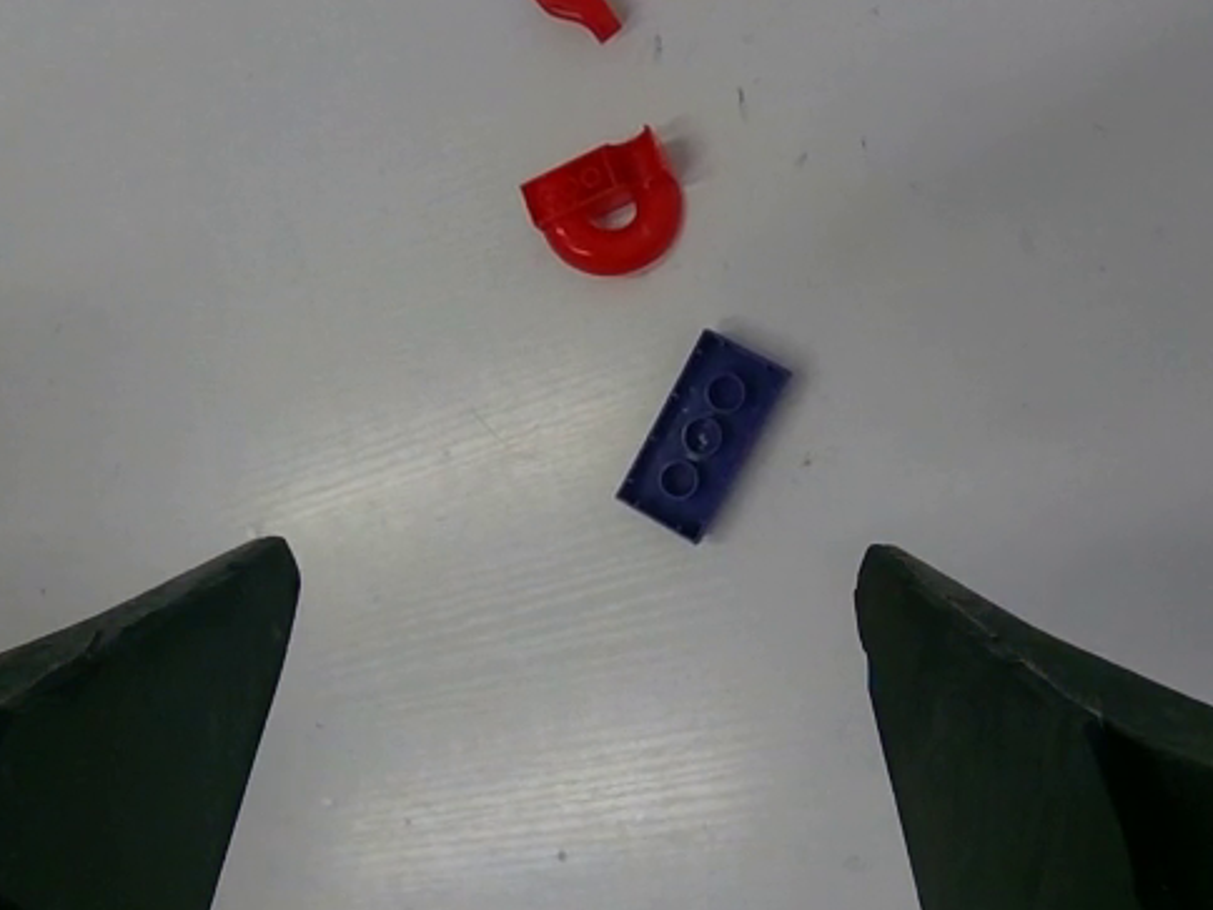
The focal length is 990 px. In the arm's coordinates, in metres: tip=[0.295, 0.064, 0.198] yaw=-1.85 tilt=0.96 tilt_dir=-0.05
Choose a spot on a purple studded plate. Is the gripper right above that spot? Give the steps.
Purple studded plate: at (705, 429)
Spot straight below the gripper: (775, 523)
Error right in the picture ≈ -0.021 m
Error up in the picture ≈ 0.030 m
Picture right, in the arm's axes = (cos(yaw), sin(yaw)) = (cos(-1.85), sin(-1.85)) = (-0.276, -0.961)
Picture up, in the arm's axes = (-sin(yaw), cos(yaw)) = (0.961, -0.276)
Move = error right · picture right + error up · picture up = -0.021 · (-0.276, -0.961) + 0.030 · (0.961, -0.276) = (0.035, 0.012) m
New position = tip + move = (0.295, 0.064) + (0.035, 0.012) = (0.330, 0.076) m
Length of the move = √(0.035² + 0.012²) = 0.037 m
Lined up (within 0.02 m)? 0.037 ≥ 0.02, so no
